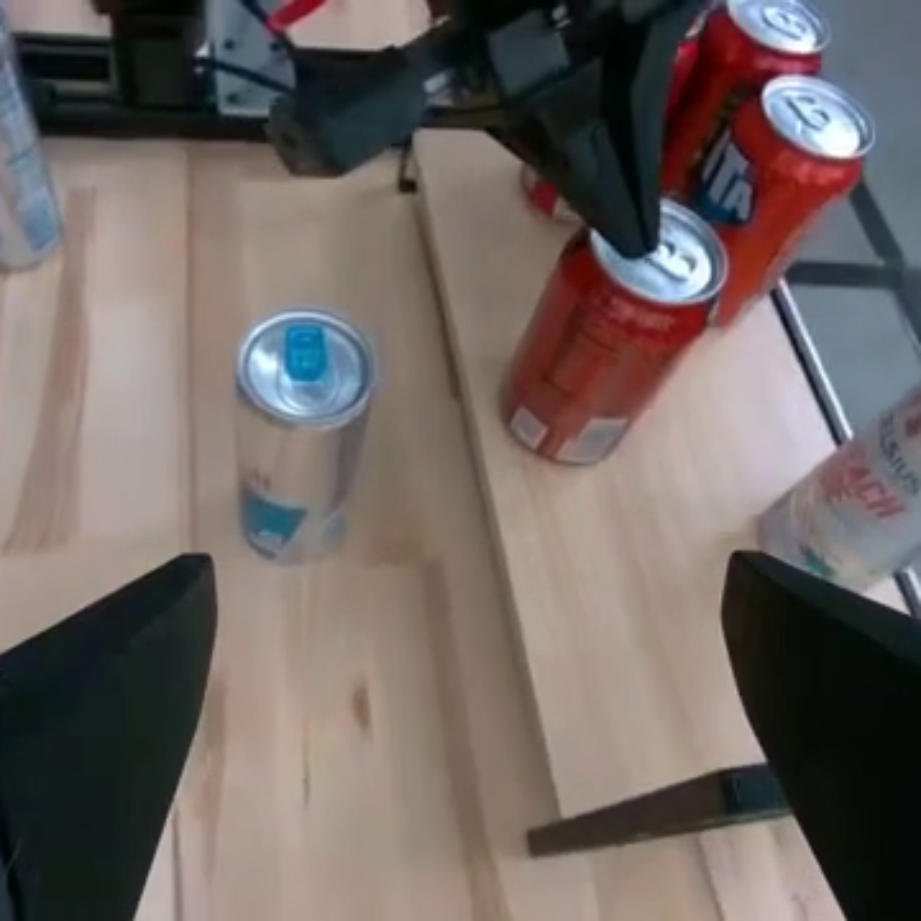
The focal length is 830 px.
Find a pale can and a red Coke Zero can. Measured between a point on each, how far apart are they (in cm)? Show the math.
Pale can: at (305, 367), depth: about 30.5 cm
Red Coke Zero can: at (784, 165), depth: about 36.8 cm
Difference in the image plane: about 22.7 cm
Depth difference = 36.8 - 30.5 = 6.3 cm
Straight-line distance = sqrt(difference in the image plane^2 + depth difference^2) = sqrt(22.7^2 + 6.3^2) = 23.6 cm
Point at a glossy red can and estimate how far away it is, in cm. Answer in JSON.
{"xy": [625, 308], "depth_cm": 30.8}
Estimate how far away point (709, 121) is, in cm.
42.8
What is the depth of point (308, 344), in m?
0.309
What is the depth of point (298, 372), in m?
0.303
